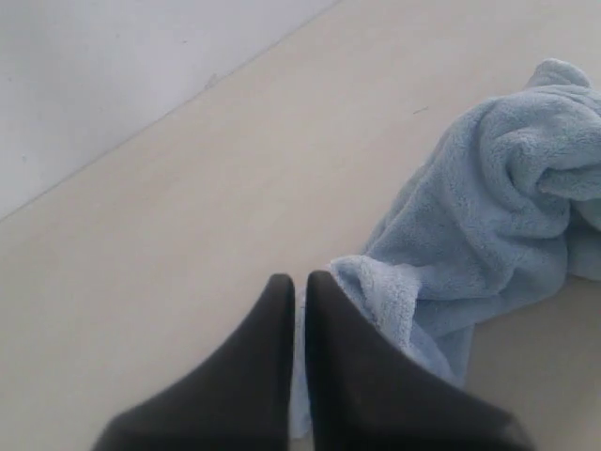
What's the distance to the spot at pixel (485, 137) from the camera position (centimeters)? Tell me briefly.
About 25.9 centimeters.
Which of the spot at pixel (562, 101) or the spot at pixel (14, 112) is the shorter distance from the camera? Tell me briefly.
The closer one is the spot at pixel (562, 101).
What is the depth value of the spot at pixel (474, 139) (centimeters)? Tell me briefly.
That's 26.6 centimeters.
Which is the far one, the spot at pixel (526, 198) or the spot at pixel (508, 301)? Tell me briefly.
The spot at pixel (508, 301) is the farther one.
